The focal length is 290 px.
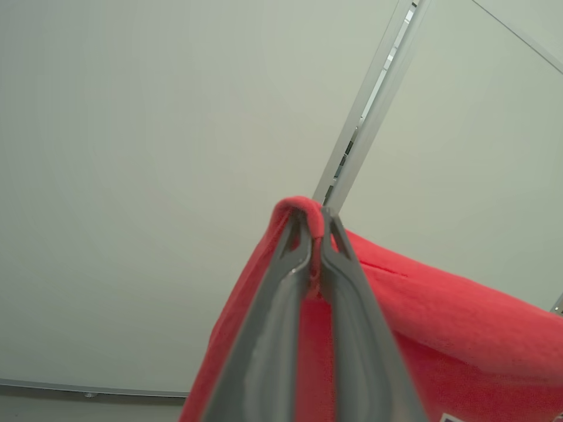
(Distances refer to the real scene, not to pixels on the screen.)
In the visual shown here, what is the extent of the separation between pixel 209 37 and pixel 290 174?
0.307 metres

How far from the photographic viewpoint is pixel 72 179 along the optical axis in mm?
560

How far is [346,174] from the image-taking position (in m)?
0.667

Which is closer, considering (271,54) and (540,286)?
(271,54)

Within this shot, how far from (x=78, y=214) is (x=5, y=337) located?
0.365 metres

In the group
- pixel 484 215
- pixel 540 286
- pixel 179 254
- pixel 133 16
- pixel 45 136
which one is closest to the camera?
pixel 133 16

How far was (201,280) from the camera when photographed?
710 mm

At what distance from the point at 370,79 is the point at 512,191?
58.5cm

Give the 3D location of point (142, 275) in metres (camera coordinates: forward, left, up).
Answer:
(0.672, 0.314, -0.145)

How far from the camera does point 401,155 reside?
2.171 ft

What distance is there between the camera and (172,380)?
812mm

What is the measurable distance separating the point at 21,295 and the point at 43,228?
17.6 cm

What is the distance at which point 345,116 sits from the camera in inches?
24.13

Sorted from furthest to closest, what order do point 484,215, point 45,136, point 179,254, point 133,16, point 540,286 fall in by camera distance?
point 540,286, point 484,215, point 179,254, point 45,136, point 133,16

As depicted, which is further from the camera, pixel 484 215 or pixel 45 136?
pixel 484 215

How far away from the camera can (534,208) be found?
0.819m

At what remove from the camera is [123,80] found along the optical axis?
509mm

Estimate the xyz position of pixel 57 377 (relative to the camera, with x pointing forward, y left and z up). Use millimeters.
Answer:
(691, 524, -392)

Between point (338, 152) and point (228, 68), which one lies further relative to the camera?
point (338, 152)

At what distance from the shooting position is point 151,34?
489mm

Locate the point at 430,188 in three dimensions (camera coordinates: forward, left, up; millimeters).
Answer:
(716, -390, 59)

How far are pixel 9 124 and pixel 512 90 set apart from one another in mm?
1066

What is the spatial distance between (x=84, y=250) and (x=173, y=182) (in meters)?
0.239
